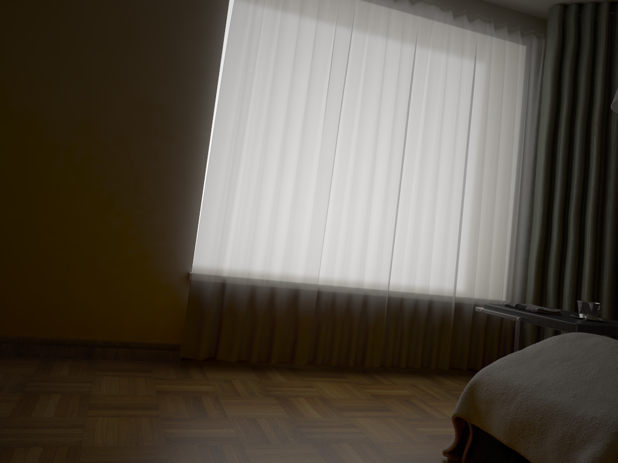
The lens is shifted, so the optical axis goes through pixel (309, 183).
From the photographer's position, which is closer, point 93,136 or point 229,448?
point 229,448

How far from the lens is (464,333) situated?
3331 mm

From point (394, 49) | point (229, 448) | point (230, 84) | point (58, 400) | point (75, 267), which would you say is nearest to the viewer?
point (229, 448)

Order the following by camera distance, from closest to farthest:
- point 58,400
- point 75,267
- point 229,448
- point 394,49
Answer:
point 229,448 < point 58,400 < point 75,267 < point 394,49

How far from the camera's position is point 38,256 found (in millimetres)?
2653

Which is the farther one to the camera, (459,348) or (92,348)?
(459,348)

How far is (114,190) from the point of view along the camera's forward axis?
2786mm

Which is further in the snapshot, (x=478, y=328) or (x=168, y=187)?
(x=478, y=328)

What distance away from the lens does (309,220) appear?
3.06m

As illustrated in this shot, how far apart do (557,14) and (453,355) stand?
7.65 feet

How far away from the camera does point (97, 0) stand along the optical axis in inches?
111

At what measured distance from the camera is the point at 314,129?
10.1ft

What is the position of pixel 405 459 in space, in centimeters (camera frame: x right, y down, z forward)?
(34, 99, 191)

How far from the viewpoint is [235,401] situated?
232 centimetres

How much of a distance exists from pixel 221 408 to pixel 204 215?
3.33ft

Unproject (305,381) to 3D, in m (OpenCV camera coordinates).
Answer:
(-0.02, 1.03, 2.76)

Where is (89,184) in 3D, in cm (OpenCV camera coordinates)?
(-113, 0, 275)

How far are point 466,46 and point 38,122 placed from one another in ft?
8.47

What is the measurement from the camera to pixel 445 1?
352cm

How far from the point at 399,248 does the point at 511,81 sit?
54.9 inches

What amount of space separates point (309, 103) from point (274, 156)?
0.37m

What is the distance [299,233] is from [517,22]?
85.4 inches

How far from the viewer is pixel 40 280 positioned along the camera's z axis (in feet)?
8.70
